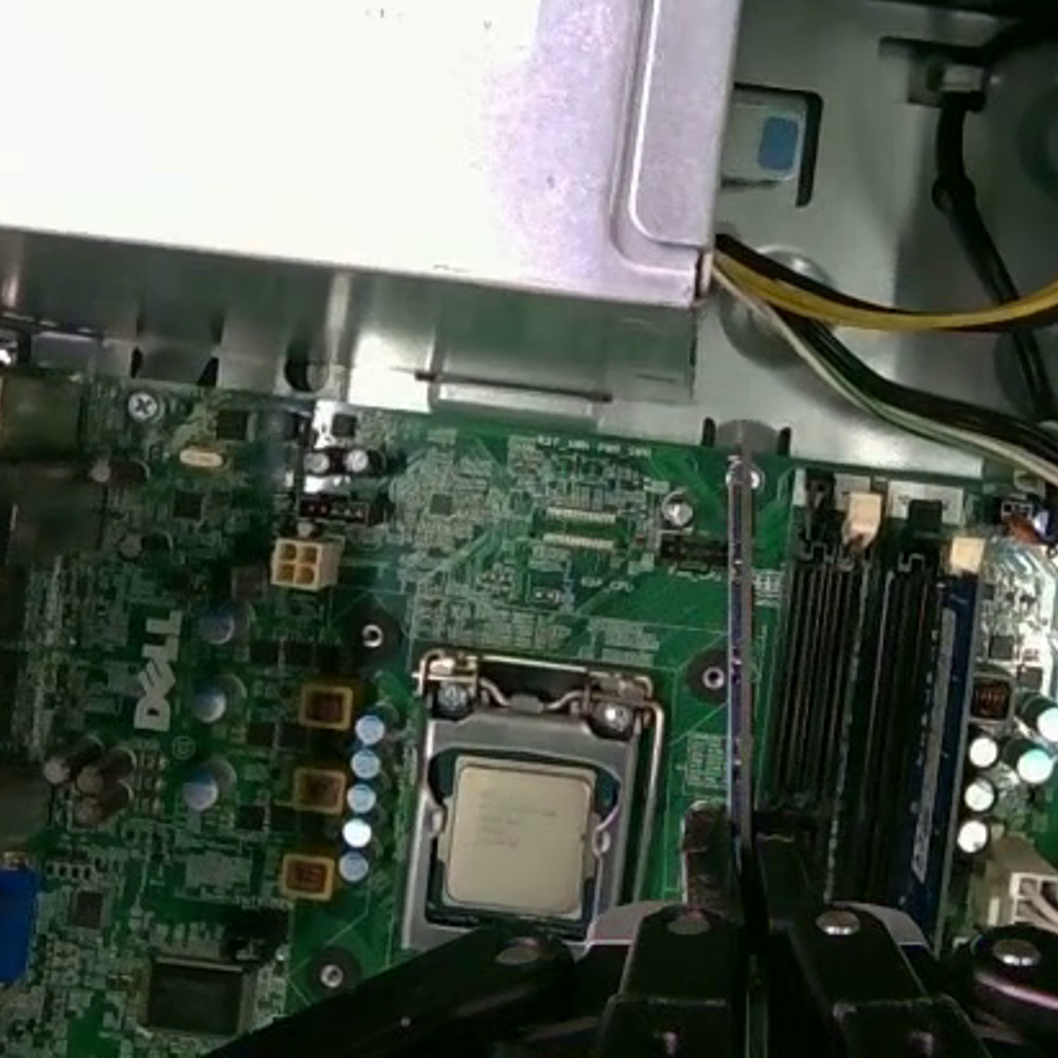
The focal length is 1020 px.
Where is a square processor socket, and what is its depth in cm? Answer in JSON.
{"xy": [516, 858], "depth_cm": 21.8}
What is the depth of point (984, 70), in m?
0.23
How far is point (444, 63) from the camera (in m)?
0.08
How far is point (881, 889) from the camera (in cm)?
21.5
